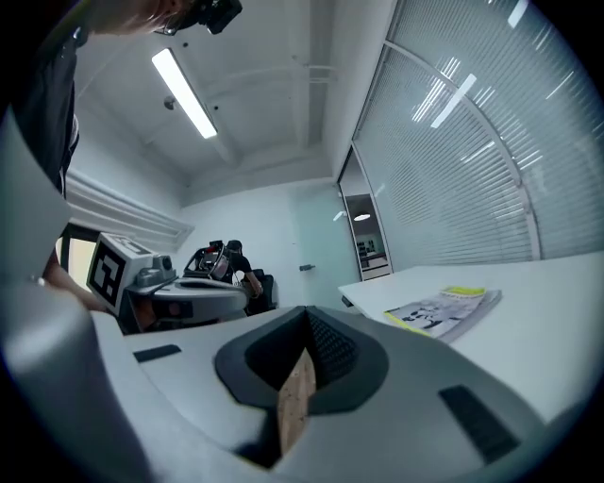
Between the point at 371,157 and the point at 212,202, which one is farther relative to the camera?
the point at 212,202

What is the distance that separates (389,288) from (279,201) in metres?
2.029

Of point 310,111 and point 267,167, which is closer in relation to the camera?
point 310,111

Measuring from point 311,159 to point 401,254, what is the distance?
2193 mm

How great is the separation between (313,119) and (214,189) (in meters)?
2.163

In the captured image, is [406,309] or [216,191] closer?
[406,309]

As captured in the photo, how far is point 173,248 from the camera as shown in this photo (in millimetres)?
2130

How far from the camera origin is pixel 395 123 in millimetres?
735

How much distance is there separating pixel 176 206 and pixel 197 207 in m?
0.545

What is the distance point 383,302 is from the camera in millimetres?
424

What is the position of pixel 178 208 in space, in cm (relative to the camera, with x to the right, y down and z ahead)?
(-250.8, -58.8, 226.6)

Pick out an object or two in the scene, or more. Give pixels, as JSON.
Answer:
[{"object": "book", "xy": [444, 311]}]

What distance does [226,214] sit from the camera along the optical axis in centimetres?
222.4

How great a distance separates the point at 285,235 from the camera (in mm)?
2162

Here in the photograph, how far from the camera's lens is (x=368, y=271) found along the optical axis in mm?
2404

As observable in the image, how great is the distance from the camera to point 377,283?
0.706 metres

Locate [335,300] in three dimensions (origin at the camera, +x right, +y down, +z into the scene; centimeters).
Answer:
(46.3, 93.5, 201.9)

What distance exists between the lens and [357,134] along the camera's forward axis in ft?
4.258
